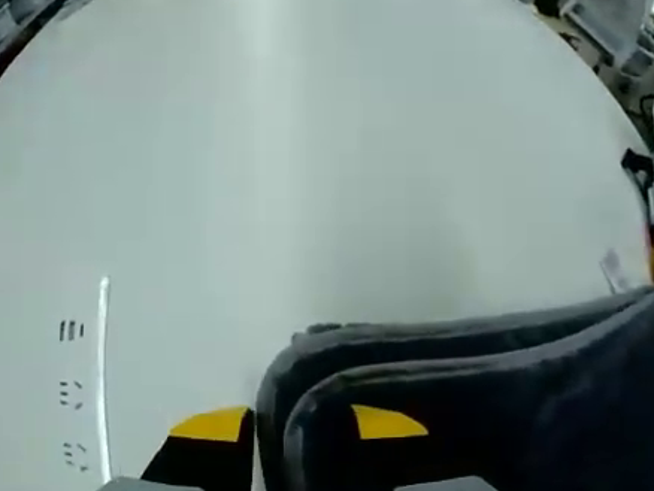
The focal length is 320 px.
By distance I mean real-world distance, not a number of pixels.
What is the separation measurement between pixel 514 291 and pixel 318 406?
0.424 ft

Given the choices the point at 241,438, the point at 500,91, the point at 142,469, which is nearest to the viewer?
the point at 241,438

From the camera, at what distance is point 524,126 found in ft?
0.703

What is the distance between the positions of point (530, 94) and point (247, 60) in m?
0.269

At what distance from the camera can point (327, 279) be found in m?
0.164

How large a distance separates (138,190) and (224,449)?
18.5 cm

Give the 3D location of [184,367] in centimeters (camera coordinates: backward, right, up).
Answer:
(-14.4, -7.3, -6.3)

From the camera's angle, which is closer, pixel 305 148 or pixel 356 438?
pixel 356 438

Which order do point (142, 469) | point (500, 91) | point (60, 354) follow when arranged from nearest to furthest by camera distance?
point (142, 469) < point (60, 354) < point (500, 91)

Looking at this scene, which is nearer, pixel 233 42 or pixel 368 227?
pixel 368 227

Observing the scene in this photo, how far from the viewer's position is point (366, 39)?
25.9 cm

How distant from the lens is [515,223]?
177mm

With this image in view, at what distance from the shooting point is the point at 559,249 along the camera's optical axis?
17.0 cm

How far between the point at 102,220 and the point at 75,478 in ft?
0.598

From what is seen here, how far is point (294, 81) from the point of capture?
0.231m

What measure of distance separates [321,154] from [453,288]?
113 millimetres

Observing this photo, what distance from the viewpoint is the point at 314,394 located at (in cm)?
10.7

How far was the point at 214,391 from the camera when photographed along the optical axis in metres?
0.139

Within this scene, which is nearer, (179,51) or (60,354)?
(60,354)

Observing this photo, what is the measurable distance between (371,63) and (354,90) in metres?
0.045

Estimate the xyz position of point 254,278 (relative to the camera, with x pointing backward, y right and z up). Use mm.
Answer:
(-164, -38, -17)

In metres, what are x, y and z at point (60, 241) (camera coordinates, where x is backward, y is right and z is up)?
(-0.177, -0.200, 0.008)

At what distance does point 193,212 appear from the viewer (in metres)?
0.182
